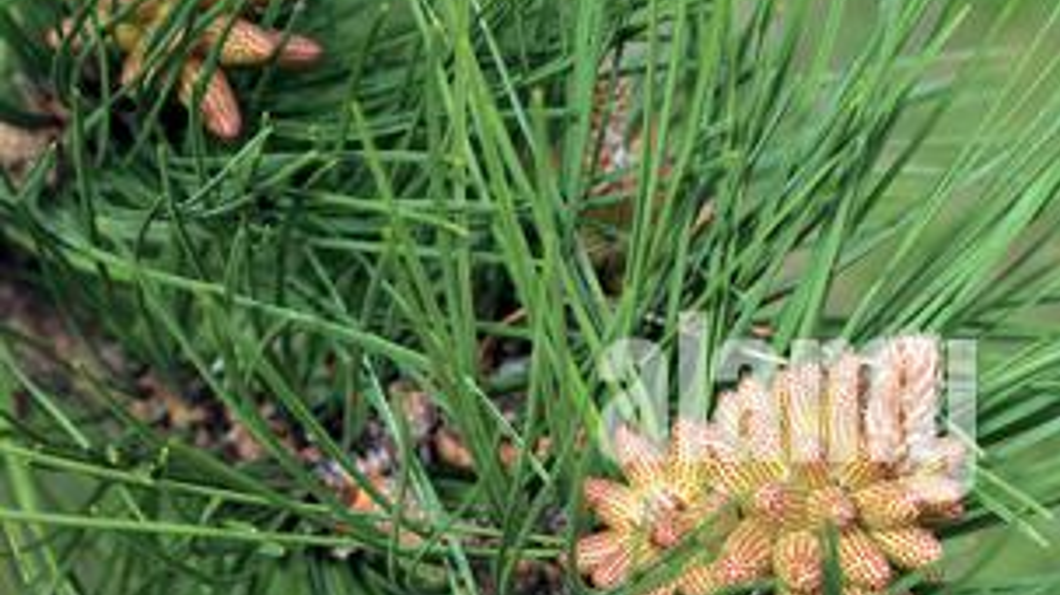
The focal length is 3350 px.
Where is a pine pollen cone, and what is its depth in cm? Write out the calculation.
Pixel: (788, 495)
Edge pixels: (578, 565), (960, 442)
Size in the image = √((960 − 578)² + (565 − 442)²) = 401 px
Real size ≈ 5.2 cm
Distance = focal length × real size / size in the image = 3350 × 5.2 / 401 = 43.4 cm
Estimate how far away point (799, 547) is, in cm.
43.2
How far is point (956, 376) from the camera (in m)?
0.45
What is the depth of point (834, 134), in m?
0.47
